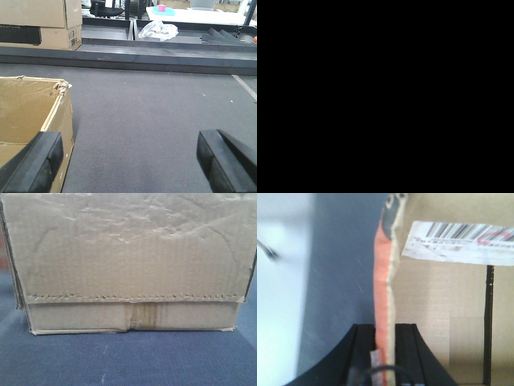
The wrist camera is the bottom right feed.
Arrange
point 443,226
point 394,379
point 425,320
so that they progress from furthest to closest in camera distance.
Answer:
point 425,320
point 443,226
point 394,379

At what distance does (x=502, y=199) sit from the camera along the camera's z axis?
0.108 metres

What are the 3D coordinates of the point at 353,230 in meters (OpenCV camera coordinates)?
(-0.044, -0.081, 0.320)

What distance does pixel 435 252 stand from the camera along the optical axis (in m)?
0.196

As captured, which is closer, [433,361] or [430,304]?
[433,361]

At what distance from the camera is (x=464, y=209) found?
11.3 cm

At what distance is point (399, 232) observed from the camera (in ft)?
0.268

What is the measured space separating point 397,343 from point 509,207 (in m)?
0.097

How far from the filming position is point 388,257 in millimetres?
82

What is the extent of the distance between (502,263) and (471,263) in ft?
0.106

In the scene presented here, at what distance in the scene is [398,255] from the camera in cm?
8.3

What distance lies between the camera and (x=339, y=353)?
8.0 centimetres

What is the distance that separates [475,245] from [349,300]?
0.198m

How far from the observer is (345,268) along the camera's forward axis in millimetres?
312

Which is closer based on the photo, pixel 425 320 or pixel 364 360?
pixel 364 360

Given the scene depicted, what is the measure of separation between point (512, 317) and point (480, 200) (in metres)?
0.205

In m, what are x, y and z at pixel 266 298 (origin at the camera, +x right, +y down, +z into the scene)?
(-0.549, 0.086, 0.970)

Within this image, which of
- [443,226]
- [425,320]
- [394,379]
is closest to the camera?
[394,379]

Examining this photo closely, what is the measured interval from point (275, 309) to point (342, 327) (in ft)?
2.649

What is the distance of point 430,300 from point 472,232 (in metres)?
0.130

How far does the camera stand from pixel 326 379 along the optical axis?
0.213 feet

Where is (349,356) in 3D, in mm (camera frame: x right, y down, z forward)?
(-12, 30, 79)
